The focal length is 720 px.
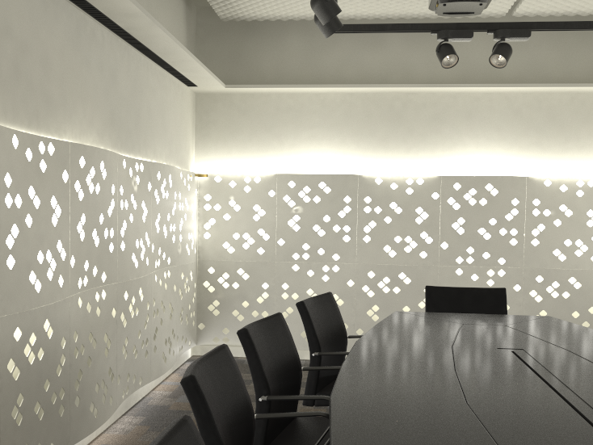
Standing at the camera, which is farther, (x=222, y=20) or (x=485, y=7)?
(x=222, y=20)

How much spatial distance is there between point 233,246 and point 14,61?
9.38 ft

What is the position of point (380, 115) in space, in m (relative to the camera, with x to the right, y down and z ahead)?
(0.62, -0.80, 5.38)

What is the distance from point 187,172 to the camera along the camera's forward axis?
5132 mm

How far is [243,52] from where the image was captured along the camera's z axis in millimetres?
5465

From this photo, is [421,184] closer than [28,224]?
No

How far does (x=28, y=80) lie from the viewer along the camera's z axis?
2750mm

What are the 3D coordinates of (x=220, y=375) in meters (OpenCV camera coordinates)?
(-0.20, 0.41, 1.88)

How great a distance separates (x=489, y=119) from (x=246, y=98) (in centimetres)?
181

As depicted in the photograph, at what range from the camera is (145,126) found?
4.24m

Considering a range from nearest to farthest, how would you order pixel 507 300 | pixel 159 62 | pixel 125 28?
pixel 125 28, pixel 159 62, pixel 507 300

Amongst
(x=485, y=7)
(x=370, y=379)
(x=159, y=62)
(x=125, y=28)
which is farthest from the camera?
(x=159, y=62)

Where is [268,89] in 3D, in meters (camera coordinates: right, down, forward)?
(-0.20, -0.97, 5.27)

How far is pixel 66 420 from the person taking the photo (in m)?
2.98

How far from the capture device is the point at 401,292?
17.2 ft

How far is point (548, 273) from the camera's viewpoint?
513 cm

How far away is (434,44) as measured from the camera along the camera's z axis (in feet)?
17.5

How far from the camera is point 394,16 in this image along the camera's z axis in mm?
5067

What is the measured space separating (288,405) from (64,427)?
1055mm

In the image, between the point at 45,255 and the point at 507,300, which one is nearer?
the point at 45,255

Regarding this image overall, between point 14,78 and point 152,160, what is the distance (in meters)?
1.77

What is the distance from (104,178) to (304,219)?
85.1 inches

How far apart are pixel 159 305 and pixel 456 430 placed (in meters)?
3.06
